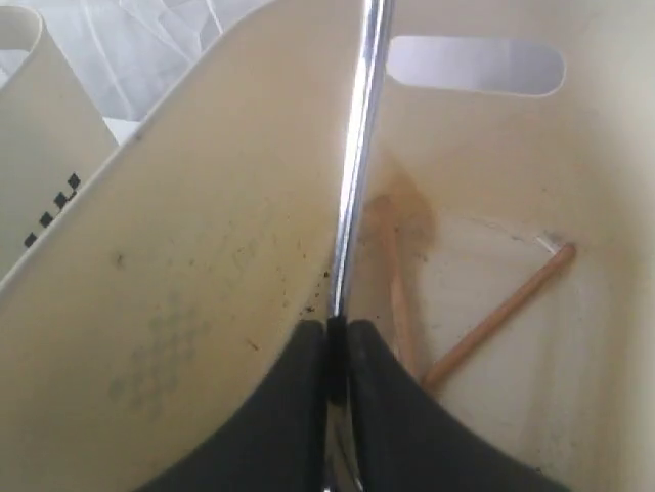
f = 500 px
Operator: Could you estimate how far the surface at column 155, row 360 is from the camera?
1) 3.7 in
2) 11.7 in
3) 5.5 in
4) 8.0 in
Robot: 4) 8.0 in
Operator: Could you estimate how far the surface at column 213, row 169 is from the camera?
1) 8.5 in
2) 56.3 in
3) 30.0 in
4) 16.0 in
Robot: 1) 8.5 in
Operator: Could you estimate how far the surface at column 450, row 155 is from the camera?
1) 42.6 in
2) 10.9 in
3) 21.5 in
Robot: 2) 10.9 in
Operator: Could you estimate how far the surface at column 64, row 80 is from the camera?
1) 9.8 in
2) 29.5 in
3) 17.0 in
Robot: 1) 9.8 in
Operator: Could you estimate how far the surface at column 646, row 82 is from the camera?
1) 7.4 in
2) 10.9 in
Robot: 1) 7.4 in
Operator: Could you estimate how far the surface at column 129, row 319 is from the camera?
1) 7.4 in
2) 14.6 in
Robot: 1) 7.4 in
